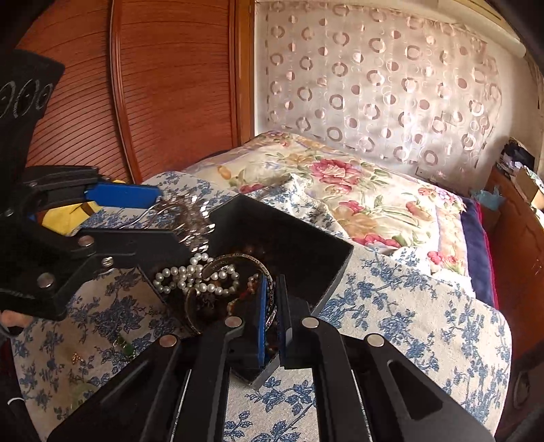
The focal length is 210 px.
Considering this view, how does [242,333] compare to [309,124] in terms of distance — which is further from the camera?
[309,124]

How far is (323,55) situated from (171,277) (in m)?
2.059

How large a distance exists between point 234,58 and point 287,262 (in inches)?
49.96

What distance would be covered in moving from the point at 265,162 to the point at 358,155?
3.927 feet

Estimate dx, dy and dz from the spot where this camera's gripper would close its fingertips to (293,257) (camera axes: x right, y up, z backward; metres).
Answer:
(0.021, 0.010, -0.067)

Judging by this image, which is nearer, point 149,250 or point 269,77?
point 149,250

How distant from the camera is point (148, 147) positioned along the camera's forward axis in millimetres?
774

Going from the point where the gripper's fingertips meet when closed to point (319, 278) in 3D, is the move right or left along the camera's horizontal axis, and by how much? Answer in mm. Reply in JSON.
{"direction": "right", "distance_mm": 43}

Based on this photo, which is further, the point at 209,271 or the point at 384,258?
the point at 384,258

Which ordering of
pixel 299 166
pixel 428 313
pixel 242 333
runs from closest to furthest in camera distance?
1. pixel 242 333
2. pixel 428 313
3. pixel 299 166

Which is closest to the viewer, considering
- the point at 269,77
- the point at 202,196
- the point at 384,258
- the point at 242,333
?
the point at 242,333

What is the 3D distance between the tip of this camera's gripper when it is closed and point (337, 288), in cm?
9.4

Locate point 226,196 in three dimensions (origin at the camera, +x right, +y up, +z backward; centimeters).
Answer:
(-6.7, 5.0, -31.6)

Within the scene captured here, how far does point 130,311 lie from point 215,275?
104 millimetres

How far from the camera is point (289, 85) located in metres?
1.699

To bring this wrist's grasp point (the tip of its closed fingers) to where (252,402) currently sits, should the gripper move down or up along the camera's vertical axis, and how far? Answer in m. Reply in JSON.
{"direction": "down", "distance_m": 0.093}

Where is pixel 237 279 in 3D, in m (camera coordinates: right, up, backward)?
(-0.031, -0.046, -0.188)

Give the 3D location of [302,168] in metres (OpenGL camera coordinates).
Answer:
(0.159, 0.308, -1.029)

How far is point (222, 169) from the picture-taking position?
87.1 cm

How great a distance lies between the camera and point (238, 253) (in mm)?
218

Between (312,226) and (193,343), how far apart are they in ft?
0.434

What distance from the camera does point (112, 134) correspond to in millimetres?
612

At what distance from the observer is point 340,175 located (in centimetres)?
98.5

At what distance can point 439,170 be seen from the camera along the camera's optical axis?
54.09 inches

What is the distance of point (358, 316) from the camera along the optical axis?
0.170 meters

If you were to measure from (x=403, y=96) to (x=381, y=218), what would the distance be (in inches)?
53.34

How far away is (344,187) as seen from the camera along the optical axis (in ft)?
2.932
